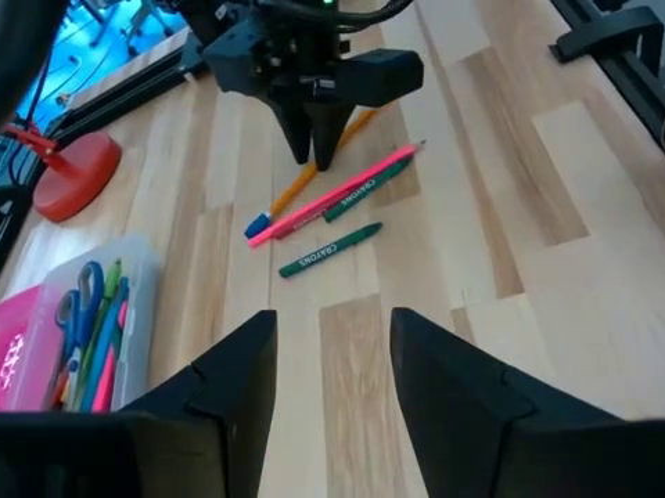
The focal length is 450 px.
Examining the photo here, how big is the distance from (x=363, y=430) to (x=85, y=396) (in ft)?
0.800

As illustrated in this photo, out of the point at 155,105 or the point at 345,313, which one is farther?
the point at 155,105

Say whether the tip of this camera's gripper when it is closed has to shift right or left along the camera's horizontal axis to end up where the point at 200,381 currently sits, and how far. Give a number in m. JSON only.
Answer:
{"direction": "left", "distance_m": 0.021}

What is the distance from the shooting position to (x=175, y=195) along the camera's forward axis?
49.7cm

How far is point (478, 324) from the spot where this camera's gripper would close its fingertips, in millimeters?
187

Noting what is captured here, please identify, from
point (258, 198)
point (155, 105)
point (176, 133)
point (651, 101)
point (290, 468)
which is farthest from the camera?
point (155, 105)

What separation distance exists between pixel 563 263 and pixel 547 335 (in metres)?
0.047

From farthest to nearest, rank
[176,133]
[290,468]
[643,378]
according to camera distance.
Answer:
1. [176,133]
2. [290,468]
3. [643,378]

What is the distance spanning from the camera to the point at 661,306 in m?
0.241

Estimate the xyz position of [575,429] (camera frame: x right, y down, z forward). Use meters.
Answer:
(0.025, 0.019, 0.048)

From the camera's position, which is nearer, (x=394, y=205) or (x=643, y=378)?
(x=643, y=378)

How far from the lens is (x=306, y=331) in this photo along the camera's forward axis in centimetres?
32.3

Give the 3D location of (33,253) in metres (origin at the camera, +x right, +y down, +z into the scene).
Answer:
(-0.406, 0.006, 0.574)

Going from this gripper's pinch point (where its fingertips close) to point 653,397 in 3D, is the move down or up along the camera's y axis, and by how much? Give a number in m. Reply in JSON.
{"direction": "down", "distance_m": 0.050}

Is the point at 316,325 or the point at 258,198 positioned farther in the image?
the point at 258,198

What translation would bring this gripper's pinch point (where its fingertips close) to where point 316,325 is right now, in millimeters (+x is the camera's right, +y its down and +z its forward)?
(-13, 35, 213)

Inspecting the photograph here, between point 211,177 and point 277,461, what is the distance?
1.025 feet

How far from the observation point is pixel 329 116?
36.6 centimetres

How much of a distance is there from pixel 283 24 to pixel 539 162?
202 mm

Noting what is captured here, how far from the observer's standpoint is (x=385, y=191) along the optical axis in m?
0.365

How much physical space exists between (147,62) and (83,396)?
614 millimetres

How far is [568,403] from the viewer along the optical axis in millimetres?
65

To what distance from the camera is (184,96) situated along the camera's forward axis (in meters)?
0.631

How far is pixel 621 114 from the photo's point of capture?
1.027 ft

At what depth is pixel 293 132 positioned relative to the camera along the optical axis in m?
0.400

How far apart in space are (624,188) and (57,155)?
66.2cm

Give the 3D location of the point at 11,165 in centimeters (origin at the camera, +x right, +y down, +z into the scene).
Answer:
(-54.2, -14.2, 71.1)
